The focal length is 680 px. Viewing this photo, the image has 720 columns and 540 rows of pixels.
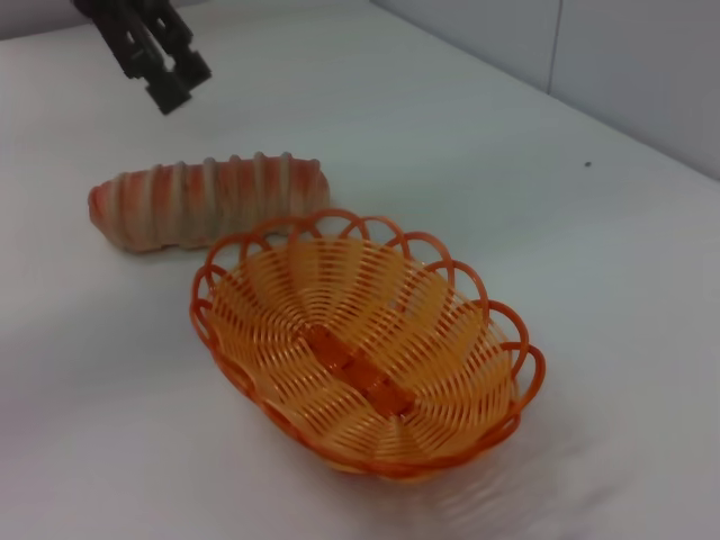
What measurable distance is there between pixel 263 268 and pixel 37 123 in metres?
0.345

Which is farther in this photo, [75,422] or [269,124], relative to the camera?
[269,124]

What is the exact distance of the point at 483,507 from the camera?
278 millimetres

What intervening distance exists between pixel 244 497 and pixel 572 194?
30.3cm

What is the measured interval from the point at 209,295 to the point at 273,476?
0.100 m

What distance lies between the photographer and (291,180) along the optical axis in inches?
16.78

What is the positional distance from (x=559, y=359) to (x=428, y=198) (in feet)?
0.549

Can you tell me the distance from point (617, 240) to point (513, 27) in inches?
11.26

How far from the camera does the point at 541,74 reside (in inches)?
23.97

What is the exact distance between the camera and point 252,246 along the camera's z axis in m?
0.421

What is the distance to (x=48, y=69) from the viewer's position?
685 mm

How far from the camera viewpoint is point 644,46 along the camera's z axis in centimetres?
50.4

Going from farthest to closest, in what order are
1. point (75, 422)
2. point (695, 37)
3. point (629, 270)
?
point (695, 37)
point (629, 270)
point (75, 422)

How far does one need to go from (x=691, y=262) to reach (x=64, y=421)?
349mm

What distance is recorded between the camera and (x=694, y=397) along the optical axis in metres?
0.321

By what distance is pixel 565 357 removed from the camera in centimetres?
34.4

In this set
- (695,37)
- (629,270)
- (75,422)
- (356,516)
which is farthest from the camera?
(695,37)

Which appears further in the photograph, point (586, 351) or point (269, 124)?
point (269, 124)

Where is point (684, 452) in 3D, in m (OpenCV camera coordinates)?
(0.136, 0.078, 0.296)

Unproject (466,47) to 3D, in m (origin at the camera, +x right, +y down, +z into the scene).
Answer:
(0.100, -0.227, 0.695)

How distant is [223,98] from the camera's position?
2.021ft

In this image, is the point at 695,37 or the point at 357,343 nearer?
the point at 357,343

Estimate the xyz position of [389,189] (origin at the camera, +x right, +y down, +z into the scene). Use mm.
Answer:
(16, -58, 481)
